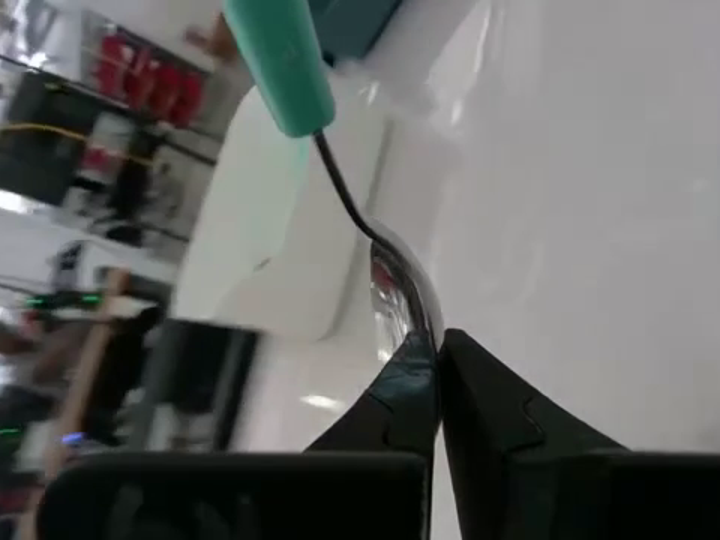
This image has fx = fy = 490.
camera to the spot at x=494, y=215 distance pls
0.23 m.
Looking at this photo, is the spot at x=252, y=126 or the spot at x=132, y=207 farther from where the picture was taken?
The spot at x=132, y=207.
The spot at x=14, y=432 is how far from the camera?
2.54 m.
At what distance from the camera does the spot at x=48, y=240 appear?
3.04 m.
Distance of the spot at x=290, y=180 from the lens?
0.46 m.
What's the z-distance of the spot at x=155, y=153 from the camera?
2.76 m.
